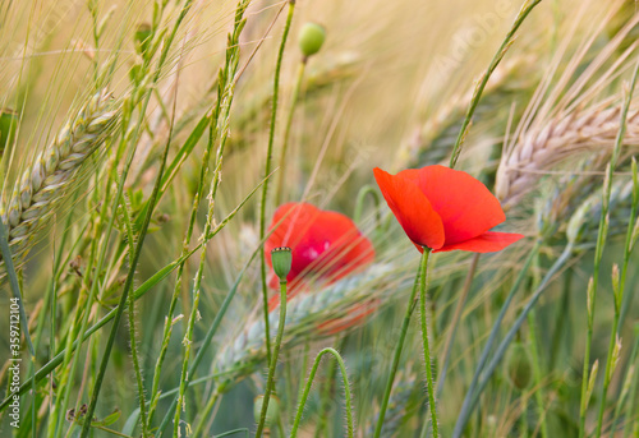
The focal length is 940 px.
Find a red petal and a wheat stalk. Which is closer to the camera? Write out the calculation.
Red petal: pixel (458, 201), depth ~ 36.9 cm
Wheat stalk: pixel (303, 319), depth ~ 43.6 cm
Comparison: 36.9 < 43.6
Closer: red petal
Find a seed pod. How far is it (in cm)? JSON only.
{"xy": [519, 367], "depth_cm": 48.5}
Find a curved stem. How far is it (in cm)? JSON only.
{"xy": [515, 331], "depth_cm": 44.6}
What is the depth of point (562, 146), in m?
0.457
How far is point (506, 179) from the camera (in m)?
0.458
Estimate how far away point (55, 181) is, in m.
0.362
